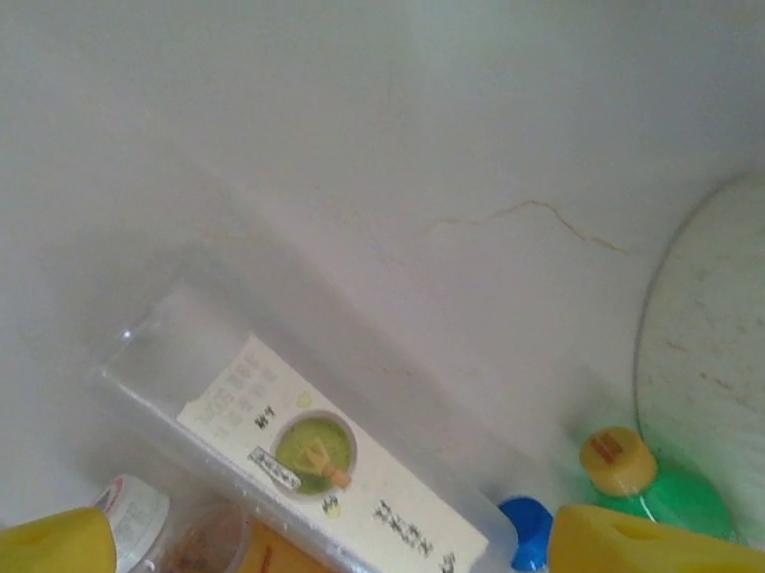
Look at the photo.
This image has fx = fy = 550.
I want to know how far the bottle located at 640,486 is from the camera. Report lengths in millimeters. 249 millimeters
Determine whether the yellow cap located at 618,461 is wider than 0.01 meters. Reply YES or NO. YES
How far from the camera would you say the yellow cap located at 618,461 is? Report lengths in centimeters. 25.1 centimeters
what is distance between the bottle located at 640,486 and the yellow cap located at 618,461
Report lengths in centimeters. 1.5 centimeters
